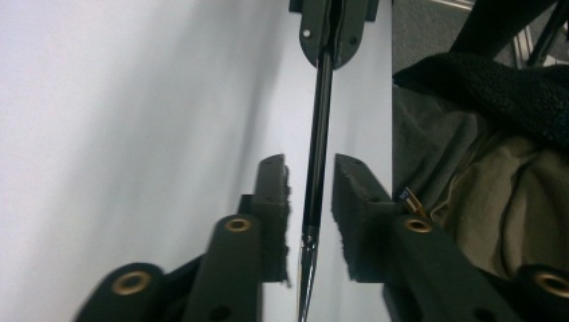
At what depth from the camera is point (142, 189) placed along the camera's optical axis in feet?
0.55

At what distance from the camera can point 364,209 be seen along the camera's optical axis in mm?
74

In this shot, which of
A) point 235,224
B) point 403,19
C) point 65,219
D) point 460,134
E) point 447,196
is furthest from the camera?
point 403,19

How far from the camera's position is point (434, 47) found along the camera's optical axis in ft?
3.24

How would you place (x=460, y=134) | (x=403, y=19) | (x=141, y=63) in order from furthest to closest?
(x=403, y=19) > (x=460, y=134) > (x=141, y=63)

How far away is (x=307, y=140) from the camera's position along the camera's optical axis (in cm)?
19.1

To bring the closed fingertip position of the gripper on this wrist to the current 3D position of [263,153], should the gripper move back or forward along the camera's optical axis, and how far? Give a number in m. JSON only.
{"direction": "forward", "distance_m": 0.070}

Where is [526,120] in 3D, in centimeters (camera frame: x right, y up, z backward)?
(21.0, 3.6, -25.1)

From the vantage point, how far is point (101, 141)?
0.17 metres

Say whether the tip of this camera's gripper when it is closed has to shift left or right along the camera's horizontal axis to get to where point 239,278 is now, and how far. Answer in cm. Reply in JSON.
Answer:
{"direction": "left", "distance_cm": 1.8}

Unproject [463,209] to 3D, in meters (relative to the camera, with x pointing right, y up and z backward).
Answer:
(0.154, -0.042, -0.250)

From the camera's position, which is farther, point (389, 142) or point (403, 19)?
point (403, 19)

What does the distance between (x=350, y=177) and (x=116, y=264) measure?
0.447 ft

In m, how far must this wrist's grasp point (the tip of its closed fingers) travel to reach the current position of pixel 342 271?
0.08

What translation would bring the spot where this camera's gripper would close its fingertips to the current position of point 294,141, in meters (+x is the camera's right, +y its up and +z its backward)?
(-0.003, 0.020, -0.076)

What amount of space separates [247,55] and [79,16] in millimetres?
116

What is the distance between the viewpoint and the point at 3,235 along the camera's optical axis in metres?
0.15

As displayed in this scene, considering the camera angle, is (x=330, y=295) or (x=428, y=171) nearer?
(x=330, y=295)

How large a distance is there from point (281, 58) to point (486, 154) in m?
0.21

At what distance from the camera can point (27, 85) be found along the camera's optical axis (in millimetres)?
177

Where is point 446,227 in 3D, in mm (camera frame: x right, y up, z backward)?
(144, -59, -259)

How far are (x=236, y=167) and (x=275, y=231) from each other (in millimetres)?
111

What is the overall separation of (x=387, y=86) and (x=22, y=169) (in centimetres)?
23.4

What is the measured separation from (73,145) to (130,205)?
0.167 feet

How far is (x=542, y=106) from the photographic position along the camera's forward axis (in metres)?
0.24

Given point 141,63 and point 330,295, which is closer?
point 330,295

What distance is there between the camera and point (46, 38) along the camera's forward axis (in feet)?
0.62
